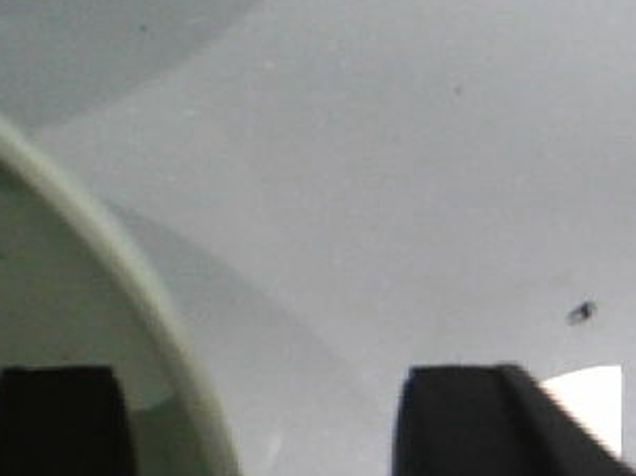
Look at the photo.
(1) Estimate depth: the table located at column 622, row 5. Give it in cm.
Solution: Maybe 15.5 cm.
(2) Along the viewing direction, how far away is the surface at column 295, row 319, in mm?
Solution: Maybe 162 mm.
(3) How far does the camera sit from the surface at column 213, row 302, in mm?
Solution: 160 mm, roughly.
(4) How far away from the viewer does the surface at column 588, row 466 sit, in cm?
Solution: It's about 9.2 cm away.
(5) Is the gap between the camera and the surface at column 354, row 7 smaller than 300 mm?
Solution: yes
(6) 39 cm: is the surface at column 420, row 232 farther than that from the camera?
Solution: no
